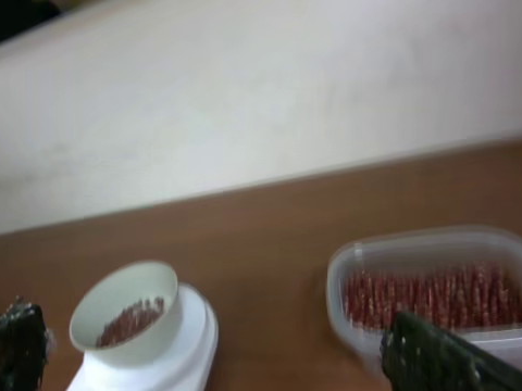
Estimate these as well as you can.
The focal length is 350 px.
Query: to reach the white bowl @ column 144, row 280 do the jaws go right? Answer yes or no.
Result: no
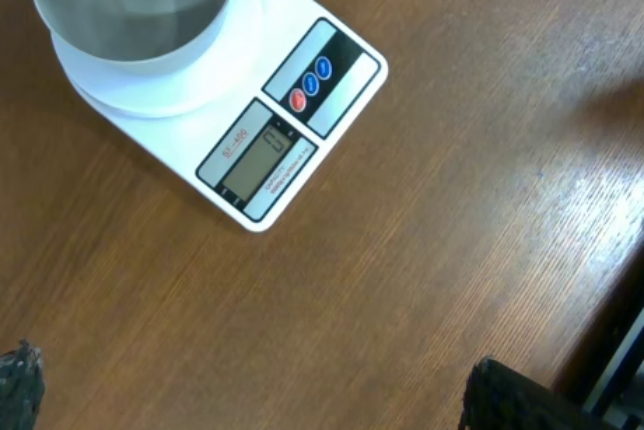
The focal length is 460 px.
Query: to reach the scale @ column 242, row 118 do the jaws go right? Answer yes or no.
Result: no
